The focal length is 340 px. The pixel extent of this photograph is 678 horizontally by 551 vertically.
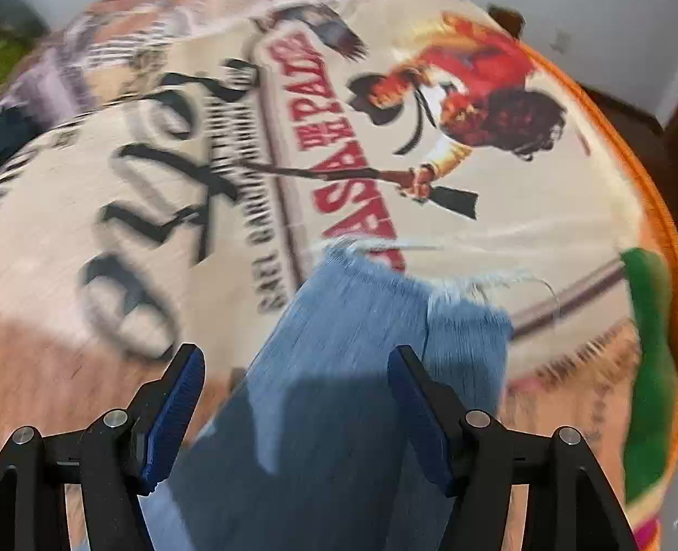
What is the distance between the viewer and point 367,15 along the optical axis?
263mm

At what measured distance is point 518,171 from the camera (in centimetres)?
18.8

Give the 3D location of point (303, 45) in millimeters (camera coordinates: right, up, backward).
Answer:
(-27, 217, -266)

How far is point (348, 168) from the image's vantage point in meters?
0.22

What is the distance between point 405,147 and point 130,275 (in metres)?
0.19

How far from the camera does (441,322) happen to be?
0.485 feet

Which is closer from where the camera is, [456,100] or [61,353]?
[61,353]

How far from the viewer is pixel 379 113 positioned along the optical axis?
0.765 ft

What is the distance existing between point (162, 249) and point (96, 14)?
0.49 m

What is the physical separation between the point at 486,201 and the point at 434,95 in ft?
0.33

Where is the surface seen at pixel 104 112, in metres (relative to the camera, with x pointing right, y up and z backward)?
(-0.176, 0.127, -0.191)

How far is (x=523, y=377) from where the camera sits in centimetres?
14.8

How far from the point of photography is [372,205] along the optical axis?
0.672ft

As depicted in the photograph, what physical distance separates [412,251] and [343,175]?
0.07 metres

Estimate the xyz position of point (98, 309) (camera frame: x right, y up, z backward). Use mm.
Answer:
(-125, -19, -145)

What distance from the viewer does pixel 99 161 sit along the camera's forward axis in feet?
0.57

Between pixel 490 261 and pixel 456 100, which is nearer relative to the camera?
pixel 490 261

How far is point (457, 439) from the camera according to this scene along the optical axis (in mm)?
72

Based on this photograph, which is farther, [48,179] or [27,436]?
[48,179]

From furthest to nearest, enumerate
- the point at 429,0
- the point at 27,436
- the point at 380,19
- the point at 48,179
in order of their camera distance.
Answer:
the point at 429,0 → the point at 380,19 → the point at 48,179 → the point at 27,436

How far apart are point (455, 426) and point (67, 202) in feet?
0.74

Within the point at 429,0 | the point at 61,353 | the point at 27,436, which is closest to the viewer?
the point at 27,436

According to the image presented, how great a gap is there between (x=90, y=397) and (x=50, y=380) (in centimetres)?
2.5
